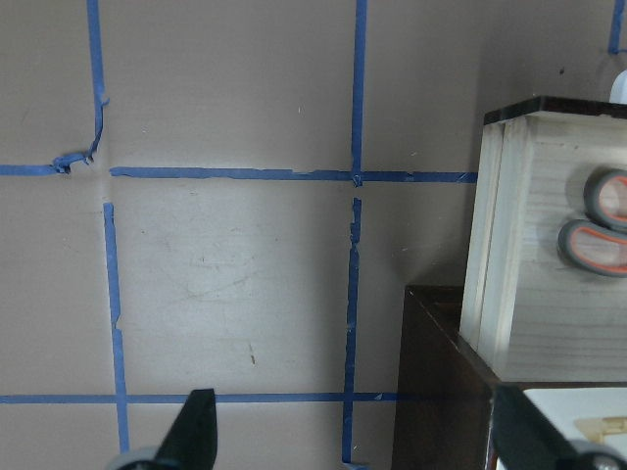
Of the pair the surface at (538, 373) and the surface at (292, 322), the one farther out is the surface at (292, 322).
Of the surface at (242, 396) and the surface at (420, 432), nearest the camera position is the surface at (420, 432).
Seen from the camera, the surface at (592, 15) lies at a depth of 42.5 cm.
